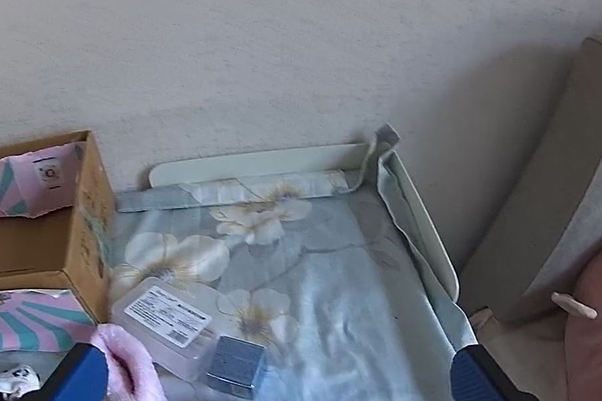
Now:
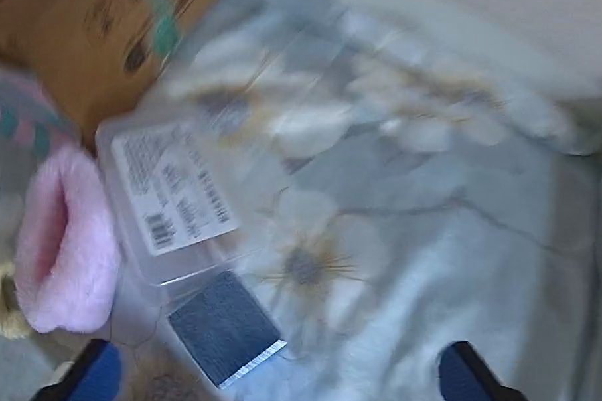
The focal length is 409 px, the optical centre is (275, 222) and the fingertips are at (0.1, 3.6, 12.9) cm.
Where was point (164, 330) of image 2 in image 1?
[202, 393]
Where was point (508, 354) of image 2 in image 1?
[380, 303]
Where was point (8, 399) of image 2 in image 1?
out of view
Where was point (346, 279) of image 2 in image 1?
[275, 318]
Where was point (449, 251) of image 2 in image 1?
[315, 277]
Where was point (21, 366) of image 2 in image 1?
out of view
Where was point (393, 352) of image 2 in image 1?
[320, 336]
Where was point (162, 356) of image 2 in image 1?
out of view
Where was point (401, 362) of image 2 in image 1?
[328, 338]
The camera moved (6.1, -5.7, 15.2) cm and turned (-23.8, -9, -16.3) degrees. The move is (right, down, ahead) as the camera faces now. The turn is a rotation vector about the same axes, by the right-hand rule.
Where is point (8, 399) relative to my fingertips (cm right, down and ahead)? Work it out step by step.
Same point in image 1: out of view, so can't triangulate
Depth ≈ 17.5 cm
Right of the camera ≈ -14.8 cm
Down from the camera ≈ 9.8 cm
Offset = (right, down, depth) − fingertips = (-14.8, 9.8, 17.5) − (0.1, 3.6, 12.9) = (-14.9, 6.2, 4.6) cm
Is that point where the fingertips would close? no
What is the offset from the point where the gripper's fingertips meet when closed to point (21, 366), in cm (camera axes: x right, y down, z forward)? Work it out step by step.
Same point in image 1: out of view, so can't triangulate
Depth ≈ 18.6 cm
Right of the camera ≈ -14.2 cm
Down from the camera ≈ 8.0 cm
Offset = (right, down, depth) − fingertips = (-14.2, 8.0, 18.6) − (0.1, 3.6, 12.9) = (-14.3, 4.4, 5.7) cm
Is that point where the fingertips would close? no
